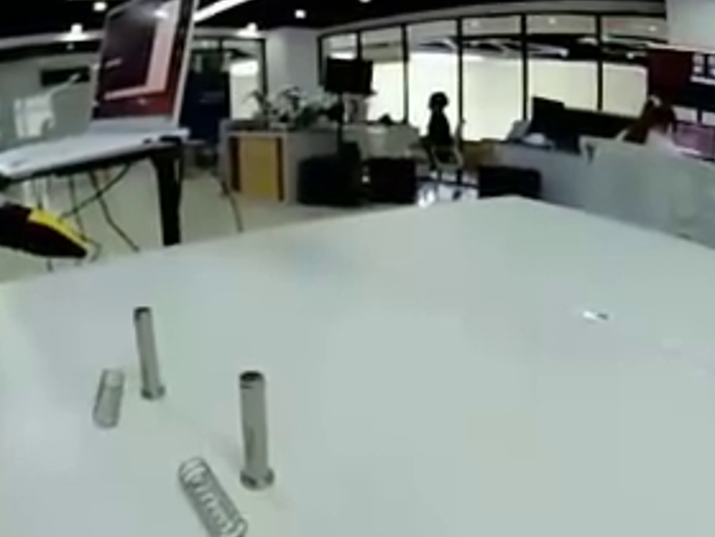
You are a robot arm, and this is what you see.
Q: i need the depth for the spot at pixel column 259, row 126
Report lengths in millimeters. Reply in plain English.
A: The spot at pixel column 259, row 126 is at a depth of 5520 millimeters.
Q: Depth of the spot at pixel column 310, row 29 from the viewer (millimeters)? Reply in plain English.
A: The depth of the spot at pixel column 310, row 29 is 5866 millimeters.
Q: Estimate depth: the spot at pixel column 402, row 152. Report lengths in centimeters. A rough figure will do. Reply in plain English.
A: The camera sees the spot at pixel column 402, row 152 at a depth of 571 centimeters.
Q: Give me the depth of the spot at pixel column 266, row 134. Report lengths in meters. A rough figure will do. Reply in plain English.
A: The estimated depth of the spot at pixel column 266, row 134 from the camera is 5.27 meters.
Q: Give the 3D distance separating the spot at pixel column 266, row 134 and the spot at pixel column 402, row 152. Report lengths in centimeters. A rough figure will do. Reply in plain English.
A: The direct distance between the spot at pixel column 266, row 134 and the spot at pixel column 402, row 152 works out to 143 centimeters.
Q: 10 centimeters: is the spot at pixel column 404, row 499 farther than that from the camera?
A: yes
